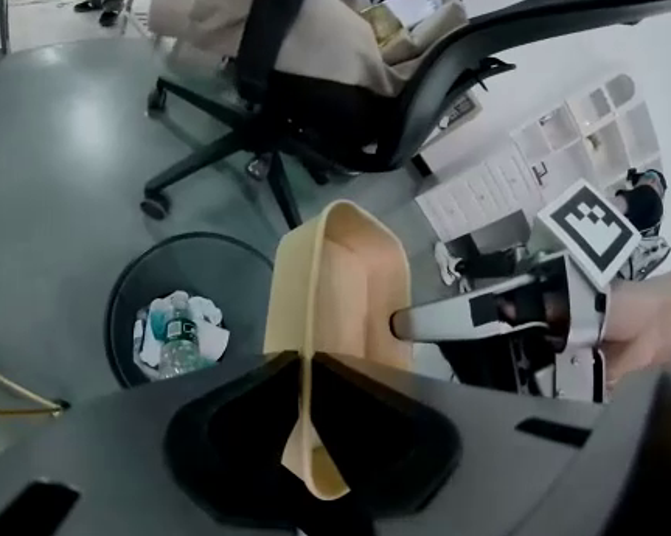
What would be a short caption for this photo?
Gripper view in an office
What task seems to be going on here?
Emptying something into a trash bin
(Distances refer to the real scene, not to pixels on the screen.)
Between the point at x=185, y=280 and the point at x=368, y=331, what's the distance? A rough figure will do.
43cm
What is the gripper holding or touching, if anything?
It is gripping the edge of a pale yellow, open container.
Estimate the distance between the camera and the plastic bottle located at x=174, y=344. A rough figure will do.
30cm
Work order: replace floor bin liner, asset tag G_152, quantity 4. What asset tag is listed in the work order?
G_152
